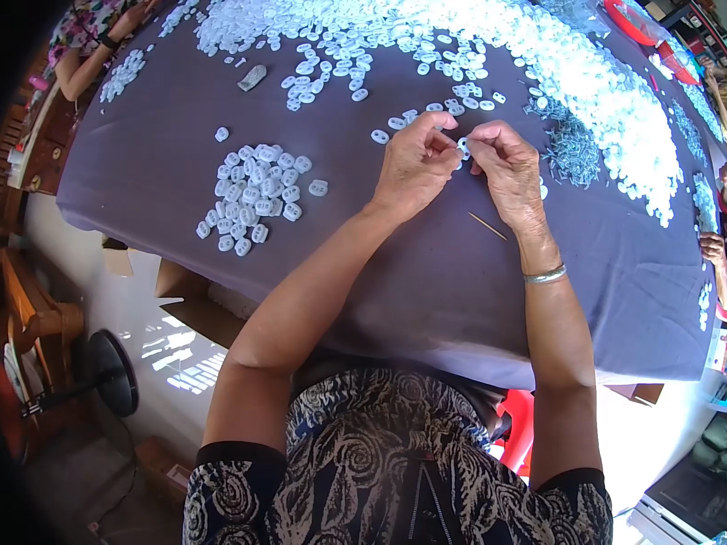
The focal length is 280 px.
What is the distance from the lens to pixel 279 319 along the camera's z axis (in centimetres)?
26.5

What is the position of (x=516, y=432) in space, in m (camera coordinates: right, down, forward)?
(0.238, 0.262, 0.350)

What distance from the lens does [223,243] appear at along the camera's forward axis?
32.0 cm

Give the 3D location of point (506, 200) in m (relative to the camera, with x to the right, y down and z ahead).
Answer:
(0.142, -0.074, 0.249)

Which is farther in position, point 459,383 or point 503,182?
point 459,383

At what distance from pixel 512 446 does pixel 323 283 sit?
1.281ft

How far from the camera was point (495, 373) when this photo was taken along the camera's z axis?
35.5 cm

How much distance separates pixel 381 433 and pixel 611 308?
0.377 m

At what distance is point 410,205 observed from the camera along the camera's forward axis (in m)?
0.253

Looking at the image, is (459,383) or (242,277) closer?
(242,277)

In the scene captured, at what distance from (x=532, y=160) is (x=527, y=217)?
61 millimetres

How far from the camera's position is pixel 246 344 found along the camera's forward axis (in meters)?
0.264

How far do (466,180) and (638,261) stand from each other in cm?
34.3

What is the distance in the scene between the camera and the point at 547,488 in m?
0.167

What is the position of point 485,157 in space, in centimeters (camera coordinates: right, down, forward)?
(11.9, -11.8, 24.7)

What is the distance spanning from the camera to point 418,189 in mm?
247

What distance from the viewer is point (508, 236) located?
1.012 feet

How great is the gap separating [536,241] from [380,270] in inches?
6.90

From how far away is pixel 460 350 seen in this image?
32.2 cm

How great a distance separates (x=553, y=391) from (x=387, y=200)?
290 mm
